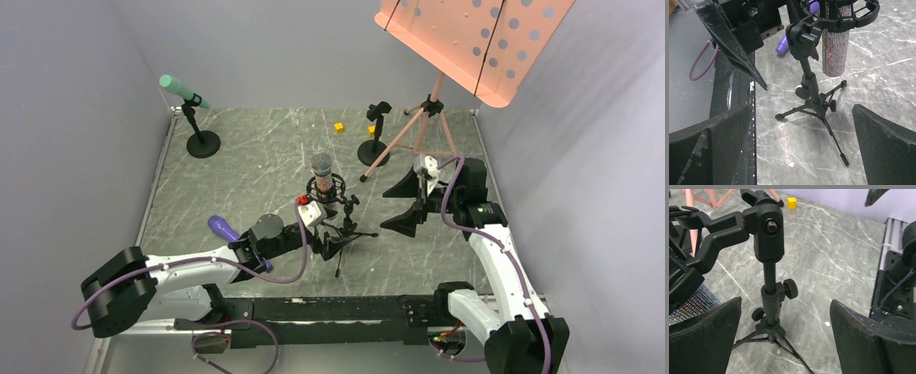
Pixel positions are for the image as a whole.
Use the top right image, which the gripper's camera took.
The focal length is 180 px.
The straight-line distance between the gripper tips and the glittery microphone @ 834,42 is 11.9 centimeters.
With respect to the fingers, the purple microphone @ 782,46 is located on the left.
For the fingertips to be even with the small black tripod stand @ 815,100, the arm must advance 8.4 centimeters.
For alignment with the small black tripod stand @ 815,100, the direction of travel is right.
